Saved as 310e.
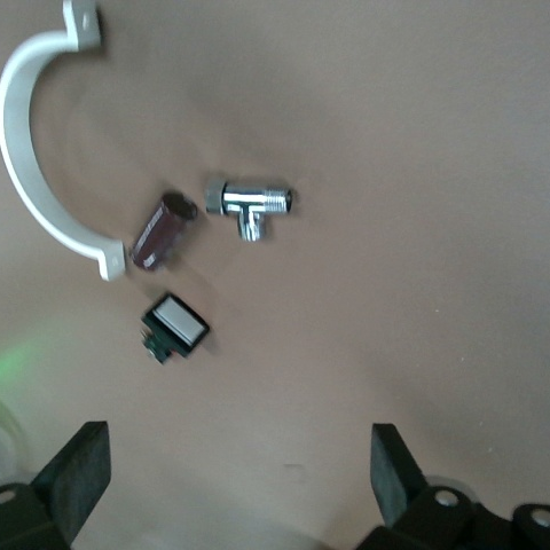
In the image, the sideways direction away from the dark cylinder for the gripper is right.
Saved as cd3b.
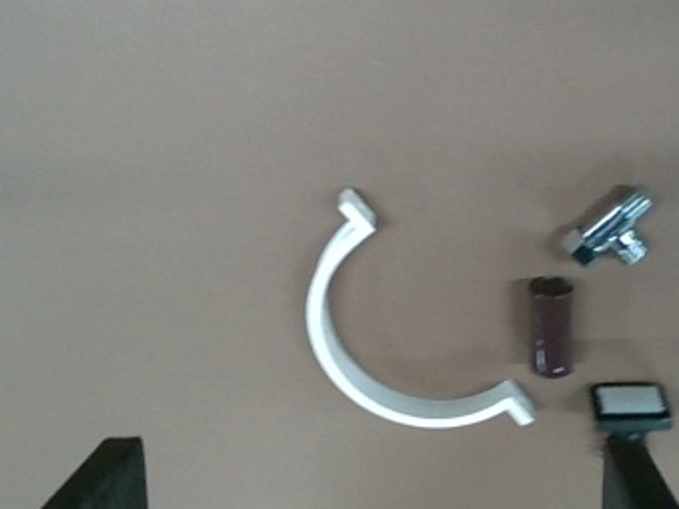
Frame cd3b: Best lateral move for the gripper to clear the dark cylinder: left.
